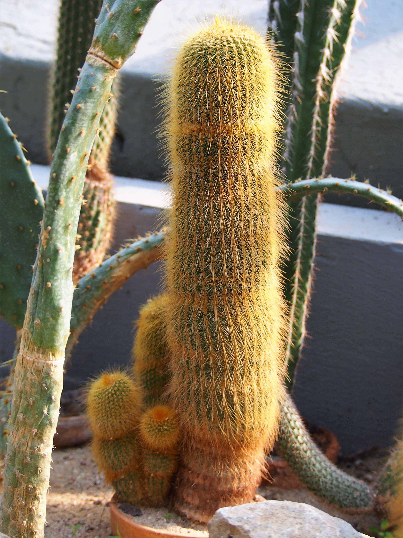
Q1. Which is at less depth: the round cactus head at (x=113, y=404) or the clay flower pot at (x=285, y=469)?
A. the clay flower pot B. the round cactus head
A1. B

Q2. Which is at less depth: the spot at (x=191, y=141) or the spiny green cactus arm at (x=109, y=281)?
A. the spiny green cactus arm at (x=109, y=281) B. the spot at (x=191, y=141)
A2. B

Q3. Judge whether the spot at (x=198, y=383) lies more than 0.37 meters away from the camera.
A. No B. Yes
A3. B

